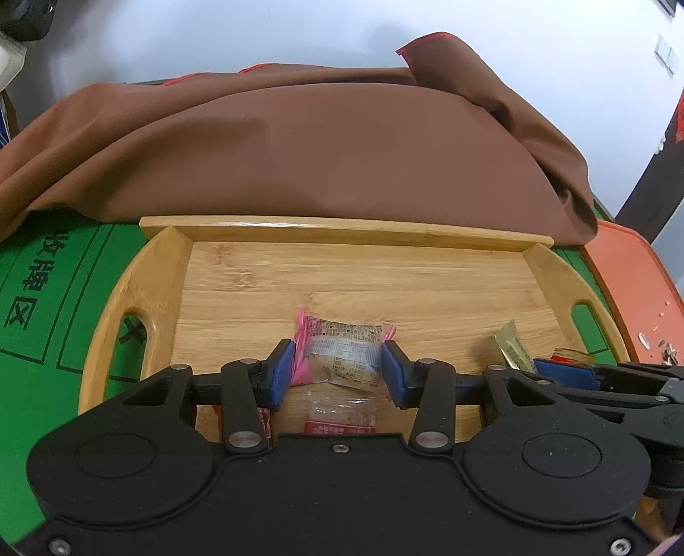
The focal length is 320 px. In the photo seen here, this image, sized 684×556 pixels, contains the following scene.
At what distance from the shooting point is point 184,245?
8.25 inches

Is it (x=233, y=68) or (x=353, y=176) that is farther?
(x=233, y=68)

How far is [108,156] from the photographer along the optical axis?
0.187 m

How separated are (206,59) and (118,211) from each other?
56.1 centimetres

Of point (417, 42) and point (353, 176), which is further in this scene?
point (417, 42)

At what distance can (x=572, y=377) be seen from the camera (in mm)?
151

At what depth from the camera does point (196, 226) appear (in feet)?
0.690

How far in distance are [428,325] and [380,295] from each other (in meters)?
0.038

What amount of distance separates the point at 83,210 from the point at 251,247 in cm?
16.4

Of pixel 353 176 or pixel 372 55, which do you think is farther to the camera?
pixel 372 55

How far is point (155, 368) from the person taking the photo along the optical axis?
14.9 cm

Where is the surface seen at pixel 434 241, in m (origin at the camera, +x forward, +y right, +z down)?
(0.254, 0.077, -0.023)

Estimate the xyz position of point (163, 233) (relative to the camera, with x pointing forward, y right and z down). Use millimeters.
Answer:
(197, -123, -25)

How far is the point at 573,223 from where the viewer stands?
0.325 m

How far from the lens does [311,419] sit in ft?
0.480

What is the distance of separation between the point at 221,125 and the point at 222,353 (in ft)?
0.539

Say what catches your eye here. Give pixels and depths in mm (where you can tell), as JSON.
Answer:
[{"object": "bamboo tray", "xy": [343, 230], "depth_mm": 234}, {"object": "brown cloth", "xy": [299, 145], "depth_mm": 237}, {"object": "green mat", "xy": [51, 290]}, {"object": "red label", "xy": [340, 412], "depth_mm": 152}]

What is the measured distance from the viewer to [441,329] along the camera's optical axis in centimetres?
20.7
